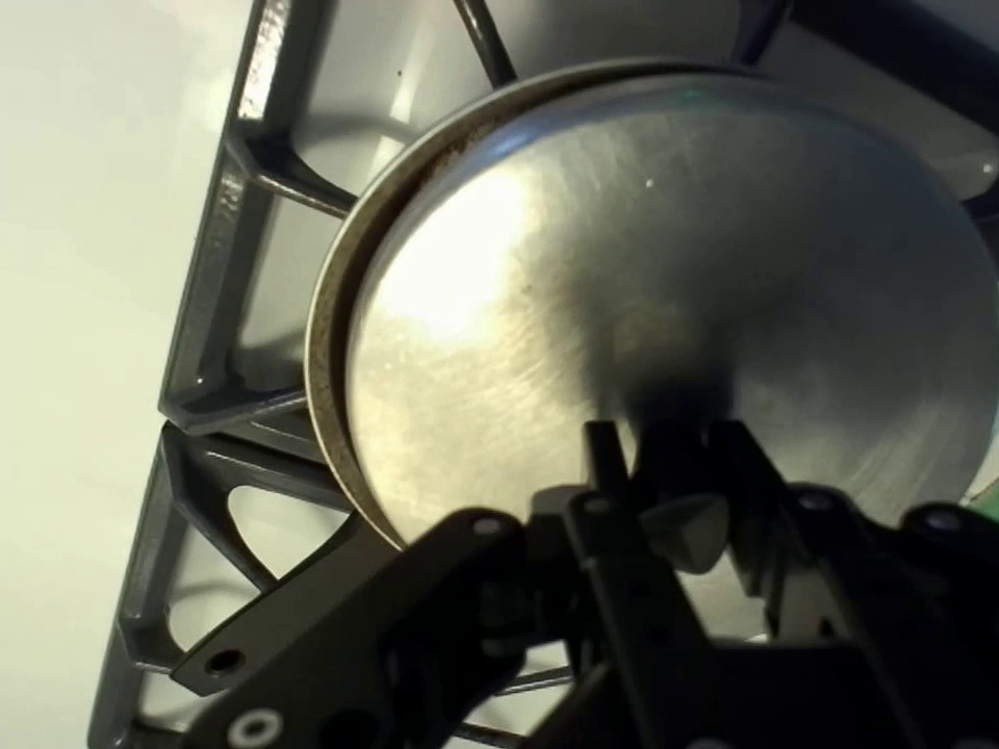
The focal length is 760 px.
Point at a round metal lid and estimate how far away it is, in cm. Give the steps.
Pixel: (685, 253)
Edge pixels: (353, 314), (996, 289)
Size in pixels = √((996 - 353)² + (314 - 289)²) = 643 px
Physical size ≈ 13.2 cm
Distance from the camera = focal length × physical size / size in pixels = 760 × 13.2 / 643 = 15.6 cm
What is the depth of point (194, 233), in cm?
26.6
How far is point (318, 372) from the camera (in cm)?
19.4
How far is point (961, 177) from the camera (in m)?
0.256
